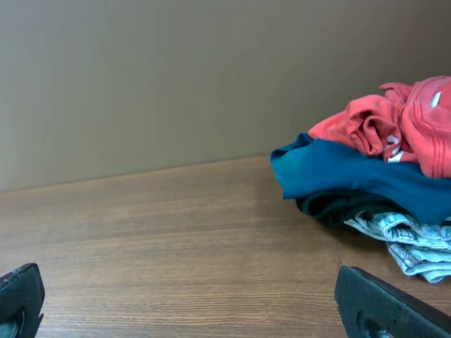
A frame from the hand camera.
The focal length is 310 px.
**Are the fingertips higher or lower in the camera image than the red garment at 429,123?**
lower

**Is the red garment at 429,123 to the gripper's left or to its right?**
right

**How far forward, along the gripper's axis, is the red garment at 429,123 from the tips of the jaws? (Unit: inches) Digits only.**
8.9

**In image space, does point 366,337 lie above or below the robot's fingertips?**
below

